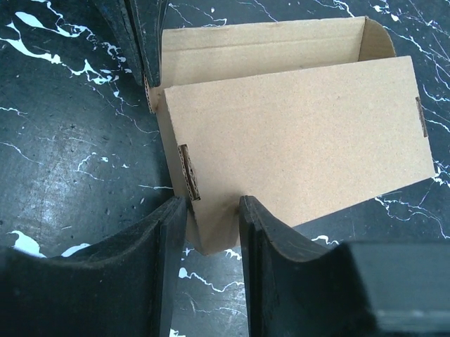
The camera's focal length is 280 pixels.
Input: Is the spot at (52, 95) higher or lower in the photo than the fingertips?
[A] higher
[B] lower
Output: A
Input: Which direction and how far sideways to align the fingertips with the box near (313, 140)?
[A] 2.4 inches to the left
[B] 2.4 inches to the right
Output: B
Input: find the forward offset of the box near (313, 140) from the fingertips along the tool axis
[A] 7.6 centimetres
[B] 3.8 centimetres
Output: B
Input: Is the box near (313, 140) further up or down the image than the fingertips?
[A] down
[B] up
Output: B
